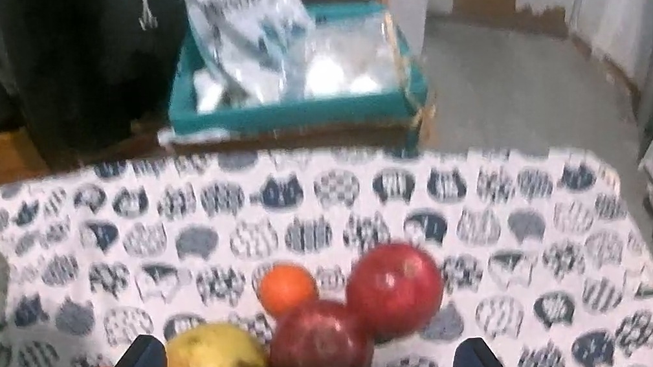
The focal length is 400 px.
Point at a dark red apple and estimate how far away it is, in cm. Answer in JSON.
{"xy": [393, 289], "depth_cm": 26.0}
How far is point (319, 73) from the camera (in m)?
0.516
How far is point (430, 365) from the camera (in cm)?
28.1
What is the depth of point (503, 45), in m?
1.293
